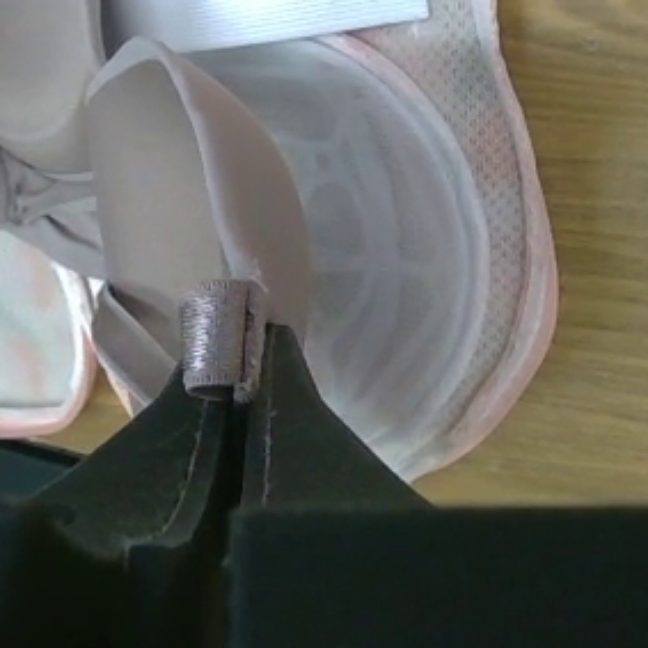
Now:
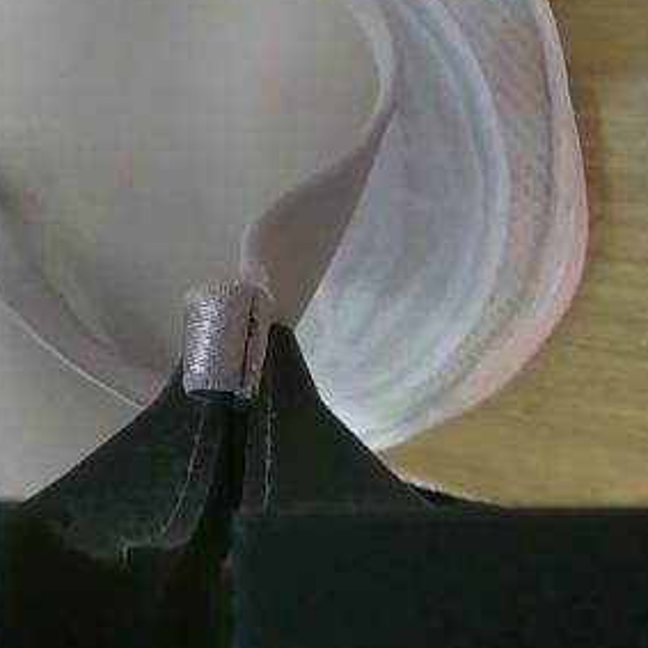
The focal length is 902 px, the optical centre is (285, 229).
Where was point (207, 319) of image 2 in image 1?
moved
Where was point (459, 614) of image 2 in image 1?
on the gripper
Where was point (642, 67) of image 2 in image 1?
[595, 160]
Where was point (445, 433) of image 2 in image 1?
[430, 490]
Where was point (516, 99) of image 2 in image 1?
[490, 186]
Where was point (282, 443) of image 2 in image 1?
on the gripper
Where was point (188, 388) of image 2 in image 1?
on the gripper
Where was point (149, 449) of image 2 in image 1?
on the gripper
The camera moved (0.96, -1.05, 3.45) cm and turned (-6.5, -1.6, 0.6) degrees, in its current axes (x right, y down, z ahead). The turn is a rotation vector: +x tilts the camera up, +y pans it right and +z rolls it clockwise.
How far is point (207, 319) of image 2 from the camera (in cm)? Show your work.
Match in image 1: it moved, so can't triangulate
Estimated depth ≈ 12.1 cm
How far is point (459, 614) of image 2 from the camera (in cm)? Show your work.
Match in image 1: it moves with the camera, so can't triangulate
Estimated depth ≈ 3.1 cm
